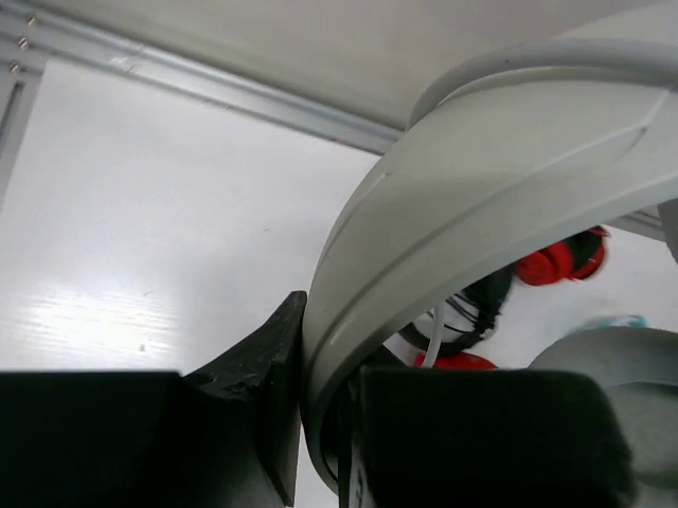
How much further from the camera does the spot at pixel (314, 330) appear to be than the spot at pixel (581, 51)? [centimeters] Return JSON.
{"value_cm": 2.3}
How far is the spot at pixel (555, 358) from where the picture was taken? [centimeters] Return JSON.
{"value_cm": 16.4}
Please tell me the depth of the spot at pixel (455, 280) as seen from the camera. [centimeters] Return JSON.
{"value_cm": 6.9}
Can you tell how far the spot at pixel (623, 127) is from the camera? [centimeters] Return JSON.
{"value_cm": 6.3}
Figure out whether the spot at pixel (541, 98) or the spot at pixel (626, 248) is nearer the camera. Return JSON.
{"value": "spot at pixel (541, 98)"}
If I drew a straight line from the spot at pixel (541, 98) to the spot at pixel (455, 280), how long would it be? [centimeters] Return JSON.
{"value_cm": 3.7}
